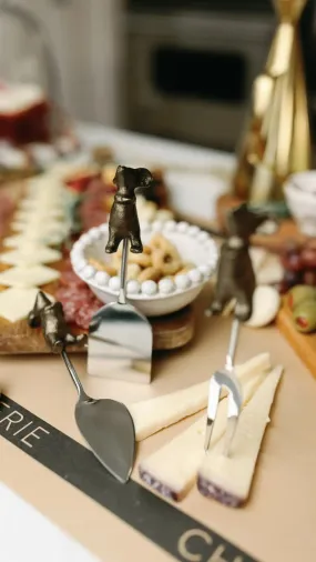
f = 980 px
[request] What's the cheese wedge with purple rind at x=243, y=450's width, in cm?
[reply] approx. 2 cm
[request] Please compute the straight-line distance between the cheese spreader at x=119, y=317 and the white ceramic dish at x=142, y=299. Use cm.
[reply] approx. 2 cm
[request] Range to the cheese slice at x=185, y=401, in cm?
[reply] approx. 60 cm
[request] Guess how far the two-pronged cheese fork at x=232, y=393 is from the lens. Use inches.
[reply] approx. 22 in
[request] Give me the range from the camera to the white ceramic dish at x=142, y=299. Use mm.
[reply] approx. 622 mm
